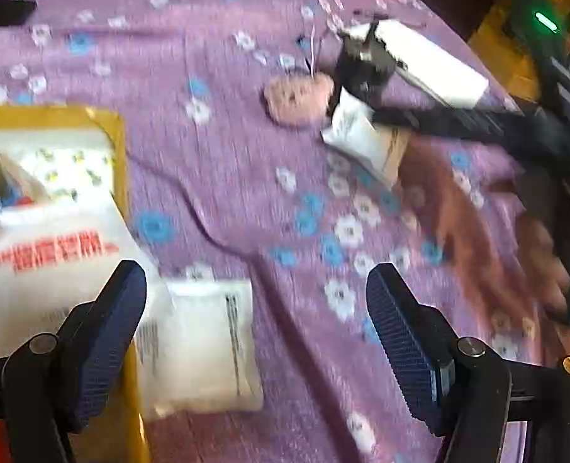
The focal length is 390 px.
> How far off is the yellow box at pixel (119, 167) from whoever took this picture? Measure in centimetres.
20.1 centimetres
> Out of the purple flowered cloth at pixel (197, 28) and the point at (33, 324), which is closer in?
the point at (33, 324)
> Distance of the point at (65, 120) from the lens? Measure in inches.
8.0 inches
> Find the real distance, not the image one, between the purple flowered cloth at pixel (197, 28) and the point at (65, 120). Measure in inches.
7.8 inches
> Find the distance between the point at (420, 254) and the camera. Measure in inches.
11.2 inches
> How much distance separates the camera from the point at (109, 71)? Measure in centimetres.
28.2 centimetres
